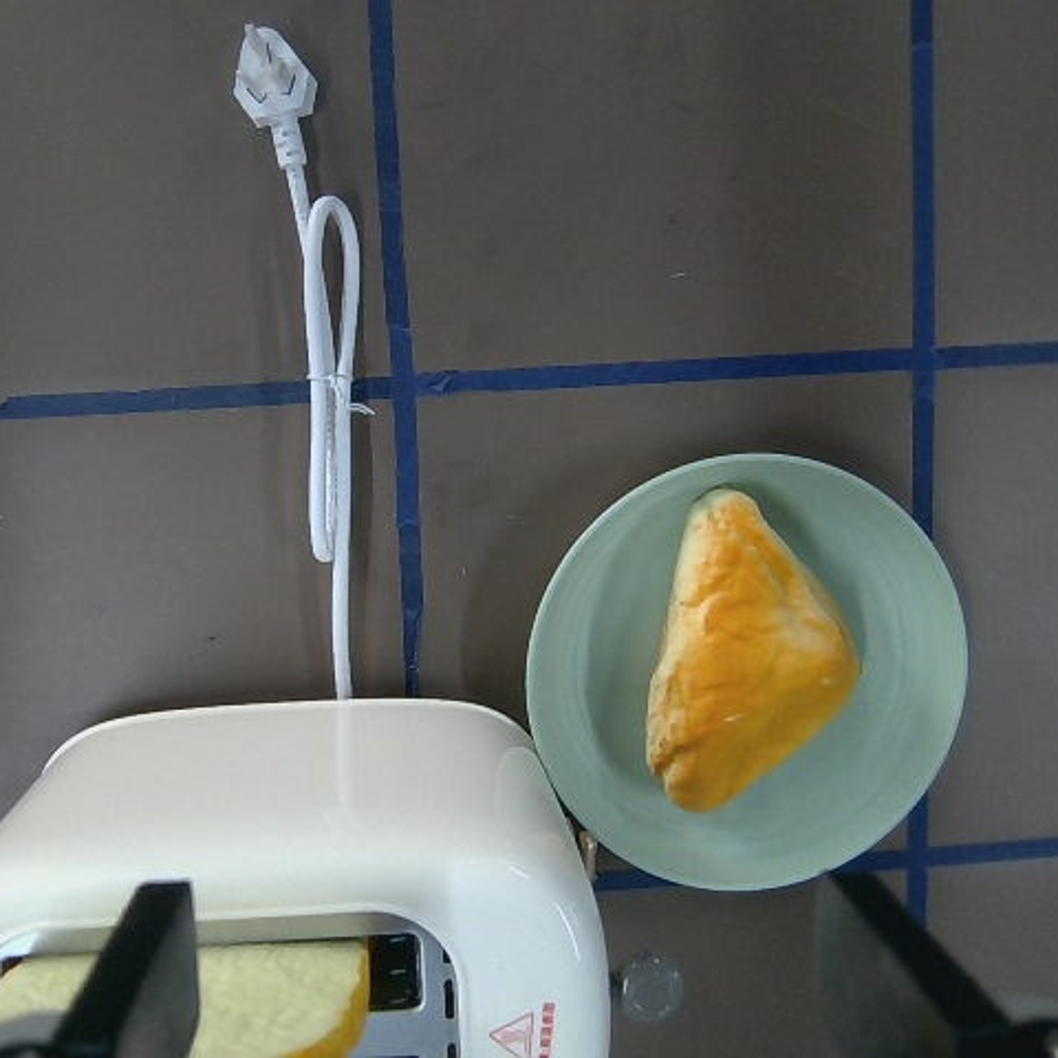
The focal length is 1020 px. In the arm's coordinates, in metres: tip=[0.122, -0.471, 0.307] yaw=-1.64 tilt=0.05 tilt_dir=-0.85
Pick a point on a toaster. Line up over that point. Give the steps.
Toaster: pixel (289, 814)
Spot straight below the gripper: (430, 616)
Gap right in the image ≈ -0.054 m
Gap up in the image ≈ -0.049 m
Image right, in the arm's axes = (cos(yaw), sin(yaw)) = (cos(-1.64), sin(-1.64)) = (-0.069, -0.998)
Image up, in the arm's axes = (-sin(yaw), cos(yaw)) = (0.998, -0.069)
Move = gap right × image right + gap up × image up = -0.054 × (-0.069, -0.998) + (-0.049) × (0.998, -0.069) = (-0.045, 0.057) m
Target = tip + move = (0.122, -0.471) + (-0.045, 0.057) = (0.077, -0.414) m
Distance to move = √((-0.045)² + 0.057²) = 0.073 m
Lined up already (within 0.02 m)? 0.073 ≥ 0.02, so no
